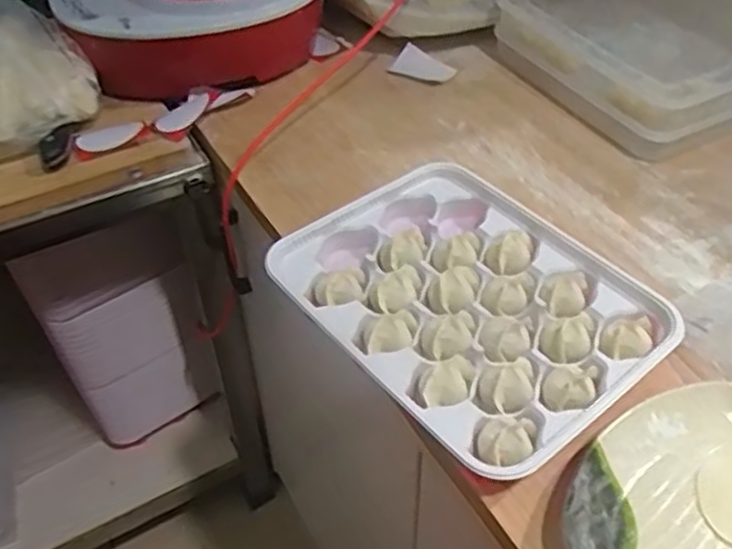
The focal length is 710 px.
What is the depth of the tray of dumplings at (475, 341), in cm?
57.8
